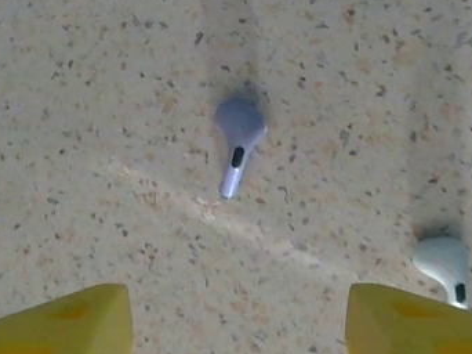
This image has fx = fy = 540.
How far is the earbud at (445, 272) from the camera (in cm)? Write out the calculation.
True size ≈ 1.3 cm
Opposite edges: (423, 272), (468, 272)
Apparent size = 468 - 423 = 45 px
Distance from the camera = focal length · true size / apparent size = 540 · 1.3 / 45 = 15.6 cm
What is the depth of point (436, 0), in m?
0.156
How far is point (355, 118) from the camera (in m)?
0.168
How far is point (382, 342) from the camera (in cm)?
7.2
